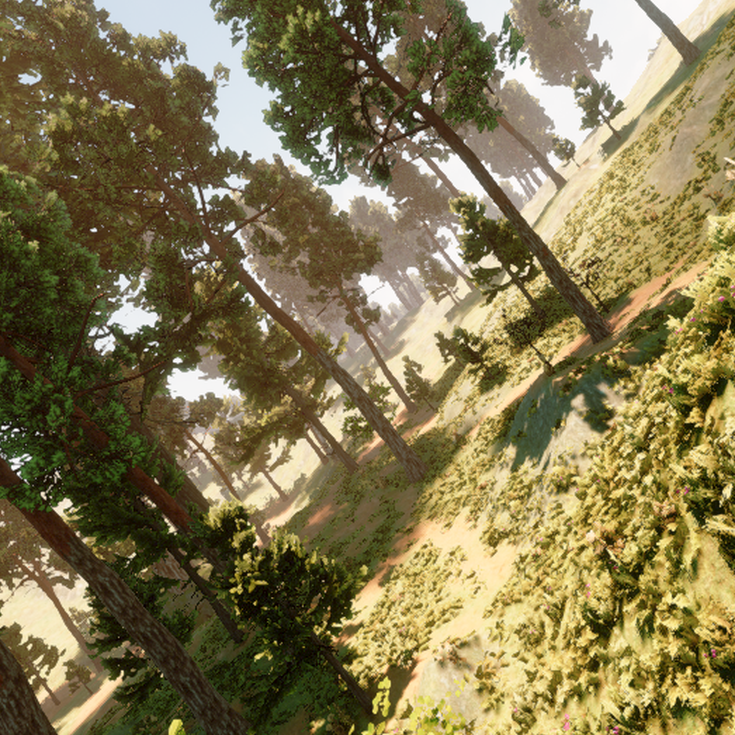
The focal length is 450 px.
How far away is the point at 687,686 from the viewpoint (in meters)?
4.61

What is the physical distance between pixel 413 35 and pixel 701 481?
6162 centimetres

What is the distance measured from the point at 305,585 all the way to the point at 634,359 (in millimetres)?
17515

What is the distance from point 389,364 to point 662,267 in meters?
50.5

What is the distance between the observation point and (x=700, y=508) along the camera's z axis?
4658 mm

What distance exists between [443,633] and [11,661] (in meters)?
11.9

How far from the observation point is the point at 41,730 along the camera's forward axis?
12268mm

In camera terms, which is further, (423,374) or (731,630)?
(423,374)

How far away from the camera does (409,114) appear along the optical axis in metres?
18.1

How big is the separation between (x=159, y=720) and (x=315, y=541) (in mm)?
10235

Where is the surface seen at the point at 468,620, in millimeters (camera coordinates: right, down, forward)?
(2549, 6323, 10777)

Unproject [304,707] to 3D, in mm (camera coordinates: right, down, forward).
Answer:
(-1733, 9556, 12260)

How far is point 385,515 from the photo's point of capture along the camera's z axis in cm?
2291

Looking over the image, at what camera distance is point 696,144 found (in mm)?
22046

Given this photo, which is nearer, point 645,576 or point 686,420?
point 686,420

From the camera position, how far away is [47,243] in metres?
15.3

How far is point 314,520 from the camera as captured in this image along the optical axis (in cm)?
2993

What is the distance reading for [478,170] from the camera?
1682 centimetres

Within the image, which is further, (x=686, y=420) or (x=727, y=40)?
(x=727, y=40)

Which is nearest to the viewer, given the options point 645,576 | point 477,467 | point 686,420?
point 686,420

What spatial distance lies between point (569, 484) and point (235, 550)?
334 inches

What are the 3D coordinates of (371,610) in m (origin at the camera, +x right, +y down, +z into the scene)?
(0.19, 8.17, 14.67)

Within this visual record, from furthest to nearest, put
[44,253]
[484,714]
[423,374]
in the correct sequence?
[423,374] → [44,253] → [484,714]
